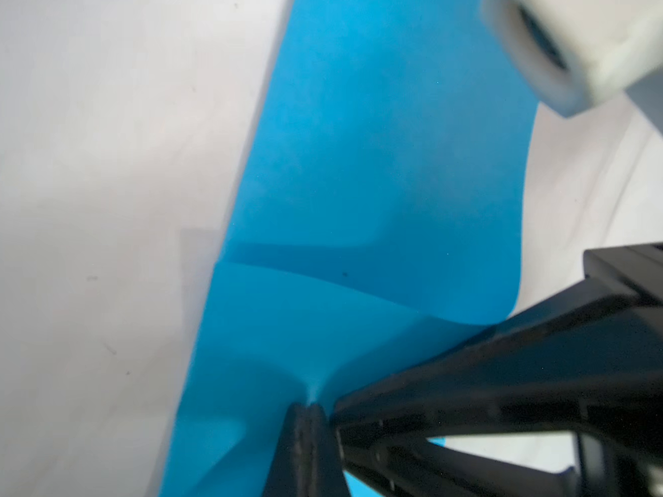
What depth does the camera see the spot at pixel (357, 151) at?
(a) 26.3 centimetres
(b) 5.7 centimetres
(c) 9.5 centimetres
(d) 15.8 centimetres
(c)

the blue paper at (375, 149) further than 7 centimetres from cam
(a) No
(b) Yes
(b)

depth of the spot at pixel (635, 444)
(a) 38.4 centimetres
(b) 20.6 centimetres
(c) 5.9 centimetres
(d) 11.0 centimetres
(c)

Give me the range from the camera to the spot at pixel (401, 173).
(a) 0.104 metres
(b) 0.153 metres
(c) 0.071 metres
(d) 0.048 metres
(a)

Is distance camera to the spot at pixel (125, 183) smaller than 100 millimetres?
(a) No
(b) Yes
(b)

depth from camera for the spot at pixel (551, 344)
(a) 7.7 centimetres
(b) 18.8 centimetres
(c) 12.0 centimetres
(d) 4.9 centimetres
(a)

